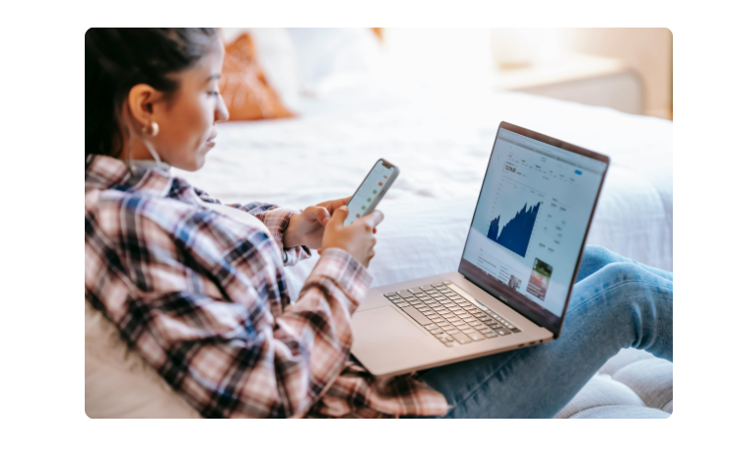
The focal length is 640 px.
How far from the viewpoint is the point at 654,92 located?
3145mm

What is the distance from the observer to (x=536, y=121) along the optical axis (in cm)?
184

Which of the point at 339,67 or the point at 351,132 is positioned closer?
the point at 351,132

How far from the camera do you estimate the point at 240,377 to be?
657mm

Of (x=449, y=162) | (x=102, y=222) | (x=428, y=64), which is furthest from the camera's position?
(x=428, y=64)

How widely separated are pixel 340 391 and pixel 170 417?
0.64 ft

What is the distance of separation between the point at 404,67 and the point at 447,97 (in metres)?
0.65

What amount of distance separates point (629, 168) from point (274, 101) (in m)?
1.08

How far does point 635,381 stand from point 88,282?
0.90 m

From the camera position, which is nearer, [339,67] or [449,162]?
[449,162]

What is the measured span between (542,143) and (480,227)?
169mm

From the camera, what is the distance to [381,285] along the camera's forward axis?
112cm

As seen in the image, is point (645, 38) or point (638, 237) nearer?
point (638, 237)

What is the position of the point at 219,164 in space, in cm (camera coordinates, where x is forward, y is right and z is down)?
(158, -36, -16)

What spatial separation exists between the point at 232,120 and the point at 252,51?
0.78ft

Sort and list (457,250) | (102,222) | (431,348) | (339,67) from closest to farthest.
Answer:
(102,222) < (431,348) < (457,250) < (339,67)

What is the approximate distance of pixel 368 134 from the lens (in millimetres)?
1818

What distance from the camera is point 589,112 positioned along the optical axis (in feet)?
6.41

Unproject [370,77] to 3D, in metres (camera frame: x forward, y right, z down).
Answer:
(2.37, 0.02, -0.57)

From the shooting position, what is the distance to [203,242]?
0.68 meters

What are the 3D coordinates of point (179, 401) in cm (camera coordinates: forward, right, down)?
(73, -21, 19)

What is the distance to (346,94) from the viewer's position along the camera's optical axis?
7.38ft

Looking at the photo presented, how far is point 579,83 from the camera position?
292 cm
